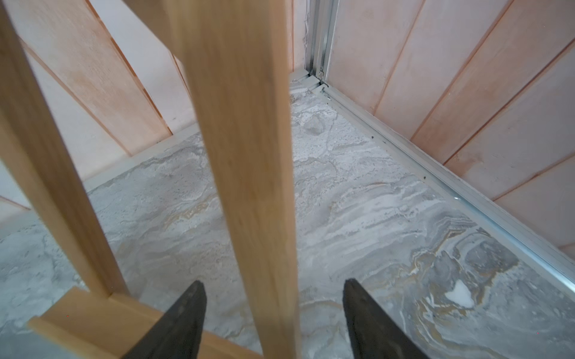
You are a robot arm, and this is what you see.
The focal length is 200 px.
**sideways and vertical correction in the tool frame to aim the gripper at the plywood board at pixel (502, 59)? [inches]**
right 8.8 inches / up 3.8 inches

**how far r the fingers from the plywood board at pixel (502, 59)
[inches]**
around 11.7 inches

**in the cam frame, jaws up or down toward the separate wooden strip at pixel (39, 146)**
up

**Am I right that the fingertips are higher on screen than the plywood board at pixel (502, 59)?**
no

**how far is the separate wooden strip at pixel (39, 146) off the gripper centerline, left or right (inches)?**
left 3.9 inches

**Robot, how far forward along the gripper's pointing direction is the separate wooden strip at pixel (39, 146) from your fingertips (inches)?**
around 0.6 inches

